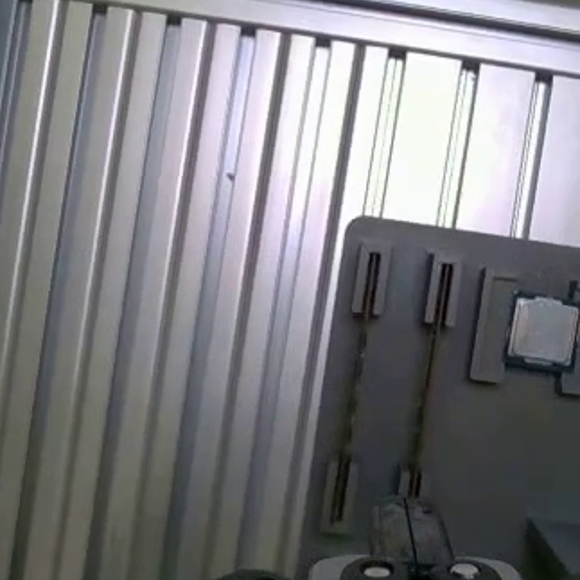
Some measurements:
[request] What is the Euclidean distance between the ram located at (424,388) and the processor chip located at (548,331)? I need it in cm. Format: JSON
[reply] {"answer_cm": 6.9}
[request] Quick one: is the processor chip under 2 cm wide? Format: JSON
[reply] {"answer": false}
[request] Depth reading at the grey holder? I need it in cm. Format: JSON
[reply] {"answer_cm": 37.0}
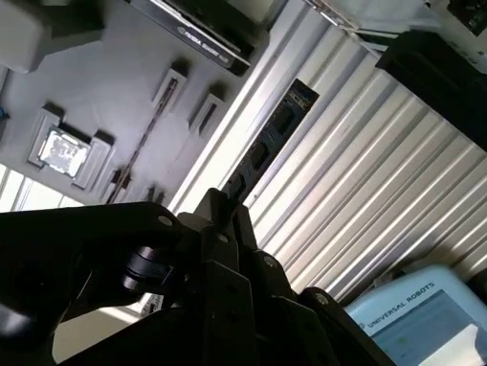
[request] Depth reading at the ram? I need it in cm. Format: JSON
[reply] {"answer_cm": 14.1}
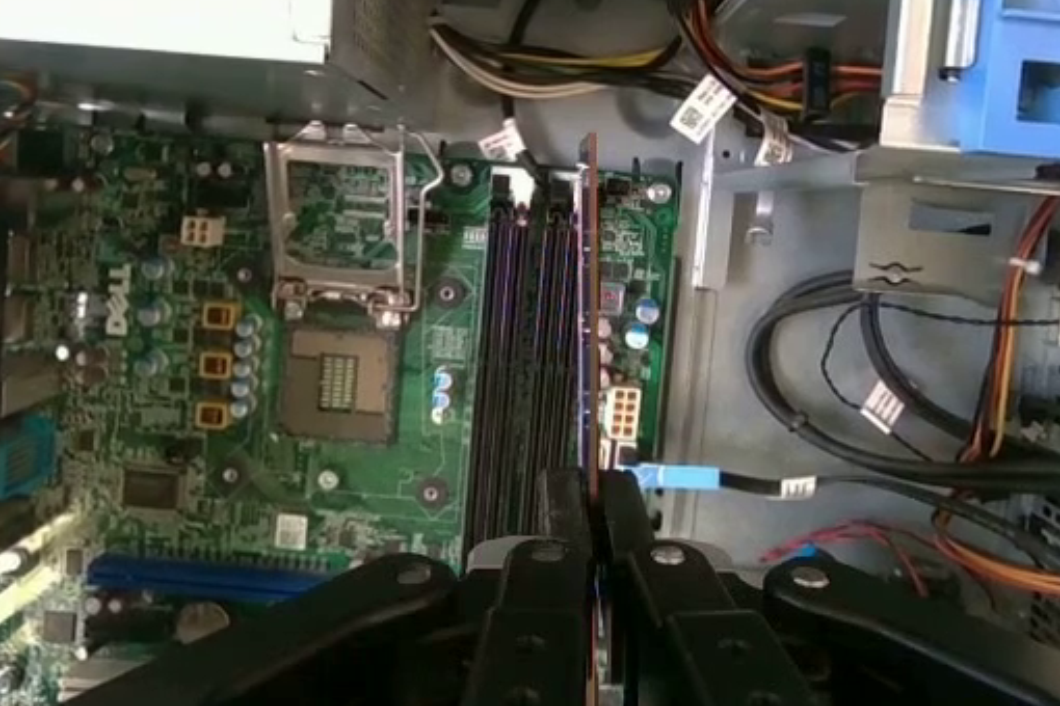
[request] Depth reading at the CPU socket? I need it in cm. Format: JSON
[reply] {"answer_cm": 30.4}
